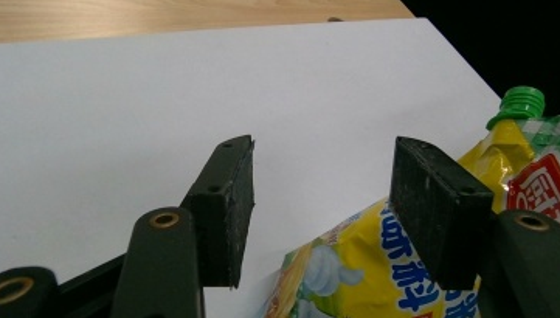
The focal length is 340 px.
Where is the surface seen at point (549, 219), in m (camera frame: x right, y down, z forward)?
(0.056, 0.013, 0.067)

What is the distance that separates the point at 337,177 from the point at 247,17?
0.252 meters

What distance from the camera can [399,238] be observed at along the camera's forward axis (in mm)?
156

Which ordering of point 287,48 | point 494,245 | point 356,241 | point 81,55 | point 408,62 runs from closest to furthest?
point 494,245 < point 356,241 < point 81,55 < point 287,48 < point 408,62

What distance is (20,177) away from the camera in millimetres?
214

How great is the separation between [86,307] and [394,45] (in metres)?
0.545

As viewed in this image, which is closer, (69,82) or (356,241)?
(356,241)

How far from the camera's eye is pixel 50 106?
0.246 m

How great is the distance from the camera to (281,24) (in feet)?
1.521

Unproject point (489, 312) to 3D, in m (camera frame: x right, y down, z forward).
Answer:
(0.043, 0.032, 0.068)

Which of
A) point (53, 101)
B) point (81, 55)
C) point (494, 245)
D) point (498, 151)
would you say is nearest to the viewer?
point (494, 245)

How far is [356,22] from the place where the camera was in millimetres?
509

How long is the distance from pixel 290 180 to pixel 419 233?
213mm

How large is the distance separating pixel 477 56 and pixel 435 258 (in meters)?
0.942

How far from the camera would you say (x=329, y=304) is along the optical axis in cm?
16.8

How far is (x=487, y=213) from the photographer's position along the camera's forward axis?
7.1cm

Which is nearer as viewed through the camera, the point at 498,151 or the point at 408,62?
the point at 498,151

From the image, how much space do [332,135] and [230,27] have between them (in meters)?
0.190

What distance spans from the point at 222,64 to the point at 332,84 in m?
0.134

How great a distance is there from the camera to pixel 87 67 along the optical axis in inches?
10.85

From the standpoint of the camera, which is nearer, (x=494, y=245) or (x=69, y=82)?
(x=494, y=245)

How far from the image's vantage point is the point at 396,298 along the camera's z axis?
0.495 ft

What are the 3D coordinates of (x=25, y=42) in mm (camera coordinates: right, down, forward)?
(-197, -90, 265)
